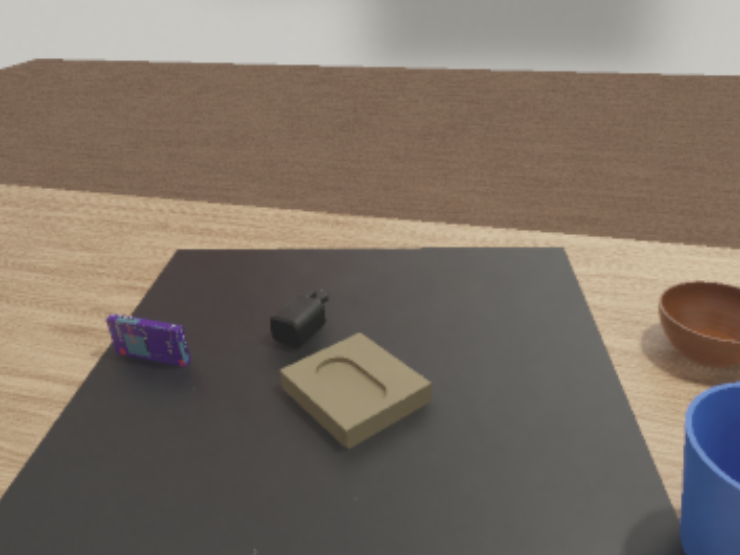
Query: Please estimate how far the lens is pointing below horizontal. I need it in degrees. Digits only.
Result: 30
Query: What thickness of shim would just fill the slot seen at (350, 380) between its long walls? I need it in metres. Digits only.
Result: 0.03
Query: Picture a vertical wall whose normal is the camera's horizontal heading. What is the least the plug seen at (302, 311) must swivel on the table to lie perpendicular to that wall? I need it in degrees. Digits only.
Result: 31
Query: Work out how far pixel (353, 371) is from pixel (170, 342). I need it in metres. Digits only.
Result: 0.15
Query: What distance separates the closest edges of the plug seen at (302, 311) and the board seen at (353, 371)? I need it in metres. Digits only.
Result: 0.03
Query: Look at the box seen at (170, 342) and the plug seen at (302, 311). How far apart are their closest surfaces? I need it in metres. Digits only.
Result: 0.07
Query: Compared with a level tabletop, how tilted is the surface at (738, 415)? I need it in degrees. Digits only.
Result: 80
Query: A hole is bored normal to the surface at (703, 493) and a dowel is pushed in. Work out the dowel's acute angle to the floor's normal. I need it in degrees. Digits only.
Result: 80
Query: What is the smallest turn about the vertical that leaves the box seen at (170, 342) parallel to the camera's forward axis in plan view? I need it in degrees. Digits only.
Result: 69
